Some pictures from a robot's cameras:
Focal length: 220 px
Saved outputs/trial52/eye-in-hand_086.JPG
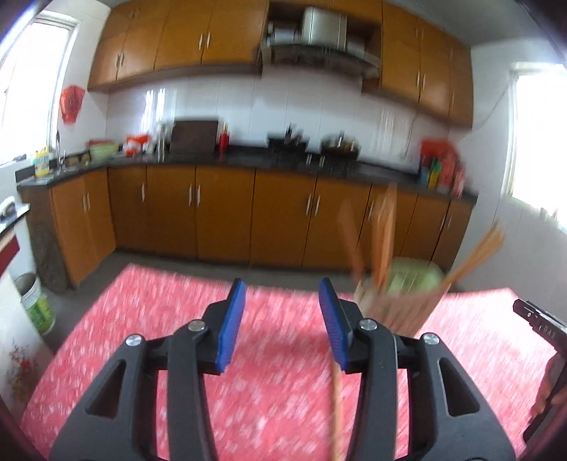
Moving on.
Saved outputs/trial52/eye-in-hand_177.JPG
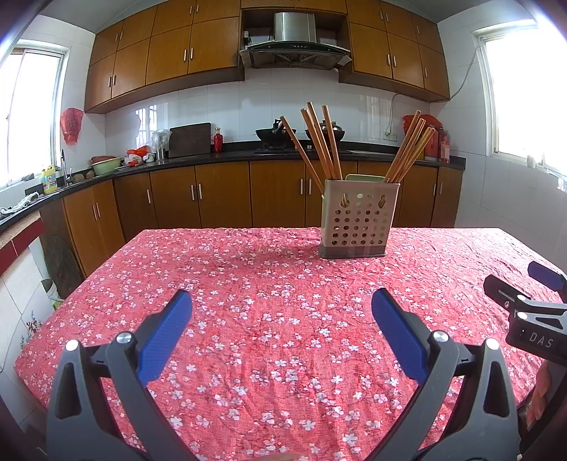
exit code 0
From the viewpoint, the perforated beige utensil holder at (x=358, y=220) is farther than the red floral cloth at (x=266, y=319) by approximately 0.11m.
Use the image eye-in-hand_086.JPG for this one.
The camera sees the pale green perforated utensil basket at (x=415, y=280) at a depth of 0.29m.
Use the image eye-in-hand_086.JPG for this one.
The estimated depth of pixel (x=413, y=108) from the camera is 1.48m.
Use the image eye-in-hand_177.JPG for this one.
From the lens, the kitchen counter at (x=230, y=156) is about 1.40m away.
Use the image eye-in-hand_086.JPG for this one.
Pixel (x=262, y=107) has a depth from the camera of 1.60m.
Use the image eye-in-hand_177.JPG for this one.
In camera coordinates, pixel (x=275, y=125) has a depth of 1.49m.
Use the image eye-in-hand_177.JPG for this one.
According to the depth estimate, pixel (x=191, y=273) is 0.34m from the camera.
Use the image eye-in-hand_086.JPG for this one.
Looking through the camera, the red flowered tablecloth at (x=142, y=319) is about 0.29m away.
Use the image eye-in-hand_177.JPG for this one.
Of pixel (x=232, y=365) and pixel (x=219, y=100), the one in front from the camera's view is pixel (x=232, y=365).
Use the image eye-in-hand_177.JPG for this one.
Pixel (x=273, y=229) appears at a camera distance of 0.51m.
